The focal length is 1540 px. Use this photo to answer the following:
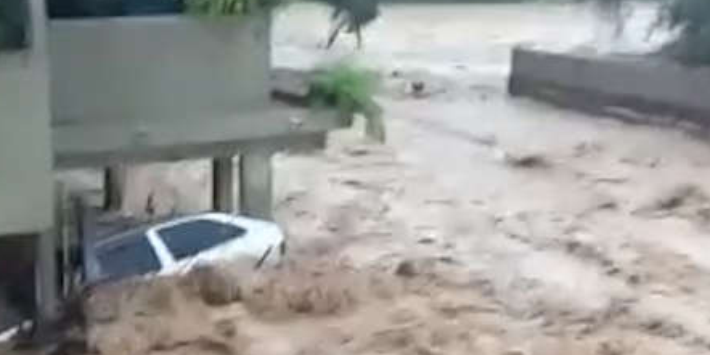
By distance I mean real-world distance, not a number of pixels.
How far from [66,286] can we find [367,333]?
7.63ft

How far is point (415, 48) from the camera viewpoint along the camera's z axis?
113 ft

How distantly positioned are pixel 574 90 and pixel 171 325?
16.2m

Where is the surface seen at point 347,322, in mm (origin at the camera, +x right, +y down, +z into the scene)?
(-55, 1088, 11581)

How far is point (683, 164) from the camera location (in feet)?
67.0

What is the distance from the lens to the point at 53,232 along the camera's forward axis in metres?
11.0

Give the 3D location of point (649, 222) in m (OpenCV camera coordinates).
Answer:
(3.11, 0.48, 16.52)

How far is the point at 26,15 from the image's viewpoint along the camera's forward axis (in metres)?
10.3

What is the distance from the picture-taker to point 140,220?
14852 mm

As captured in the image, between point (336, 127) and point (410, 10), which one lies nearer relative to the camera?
point (336, 127)

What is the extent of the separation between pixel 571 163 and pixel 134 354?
1105cm

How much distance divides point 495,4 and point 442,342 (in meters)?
28.2

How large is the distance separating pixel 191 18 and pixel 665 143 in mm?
11561

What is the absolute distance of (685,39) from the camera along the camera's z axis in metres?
24.0

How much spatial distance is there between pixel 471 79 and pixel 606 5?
349cm

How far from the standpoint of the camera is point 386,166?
20196 millimetres

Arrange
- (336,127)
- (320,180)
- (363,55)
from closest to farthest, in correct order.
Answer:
(336,127), (320,180), (363,55)

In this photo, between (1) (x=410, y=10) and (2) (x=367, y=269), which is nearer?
(2) (x=367, y=269)

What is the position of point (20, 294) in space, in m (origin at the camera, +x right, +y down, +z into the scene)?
(-2.62, 0.92, 11.92)

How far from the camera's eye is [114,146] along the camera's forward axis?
11.6m

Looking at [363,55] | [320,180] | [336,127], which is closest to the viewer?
[336,127]

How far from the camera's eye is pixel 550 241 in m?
15.5

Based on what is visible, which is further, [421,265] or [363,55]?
[363,55]
